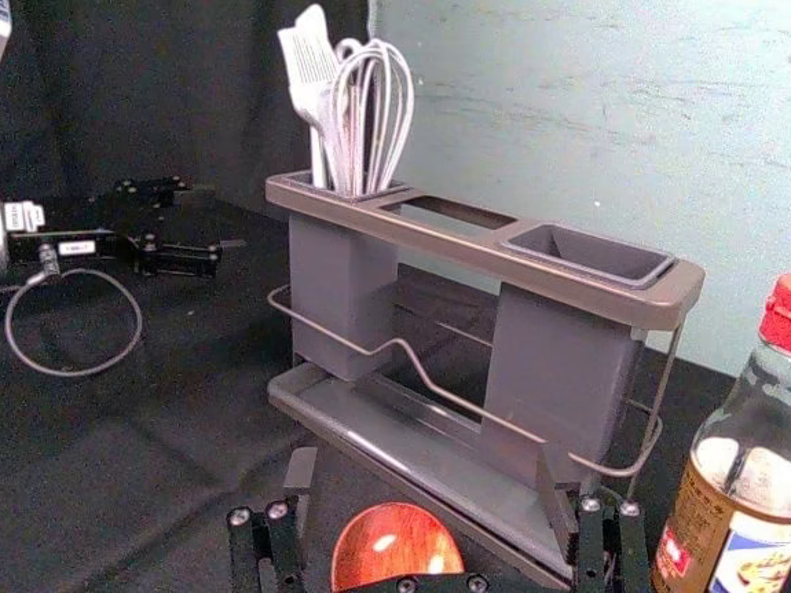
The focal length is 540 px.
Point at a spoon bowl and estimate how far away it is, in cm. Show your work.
Location: (392, 546)
Edges: (332, 552), (450, 533)
Span in the image = sqrt((450 - 332)^2 + (552 - 533)^2) = 120 px
Actual span: about 5.6 cm
Distance from the camera = focal length * actual span / span in the image = 540 * 5.6 / 120 = 25.2 cm
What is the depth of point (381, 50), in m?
0.28
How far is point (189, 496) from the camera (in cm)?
30.2
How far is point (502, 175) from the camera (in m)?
0.85
